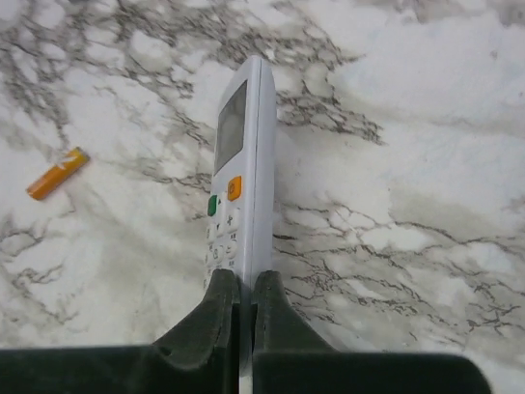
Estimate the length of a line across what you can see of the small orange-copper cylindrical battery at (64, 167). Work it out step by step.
True size ≈ 4.2 cm
Opposite edges: (32, 196), (82, 152)
Apparent size = √((82 − 32)² + (196 − 152)²) = 67 px
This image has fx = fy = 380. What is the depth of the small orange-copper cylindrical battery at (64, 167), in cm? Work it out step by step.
Depth = focal length × true size ÷ apparent size = 380 × 4.2 ÷ 67 = 23.8 cm
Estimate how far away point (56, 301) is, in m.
0.228
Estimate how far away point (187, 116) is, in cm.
23.9
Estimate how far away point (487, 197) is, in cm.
19.9
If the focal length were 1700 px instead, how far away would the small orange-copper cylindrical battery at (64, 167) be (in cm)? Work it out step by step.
Depth = focal length × true size ÷ apparent size = 1700 × 4.2 ÷ 67 = 106.6 cm
